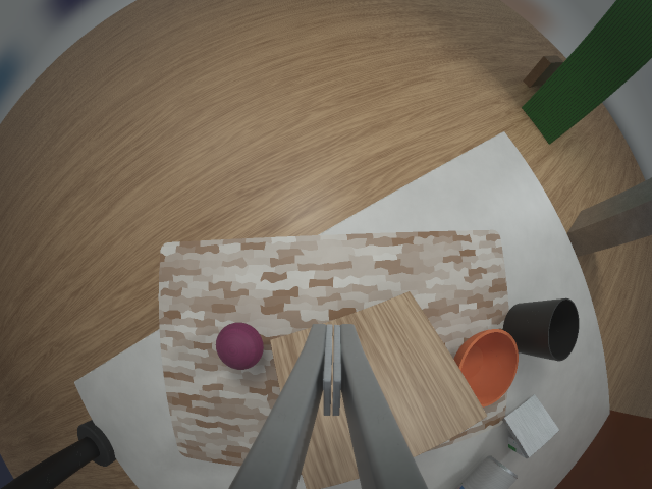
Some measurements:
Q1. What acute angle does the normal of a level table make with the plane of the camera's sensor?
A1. 77 deg

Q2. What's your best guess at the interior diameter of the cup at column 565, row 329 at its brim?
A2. 81 millimetres

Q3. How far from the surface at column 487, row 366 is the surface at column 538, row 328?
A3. 93 millimetres

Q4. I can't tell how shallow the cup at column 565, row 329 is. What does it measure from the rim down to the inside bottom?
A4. 89 millimetres

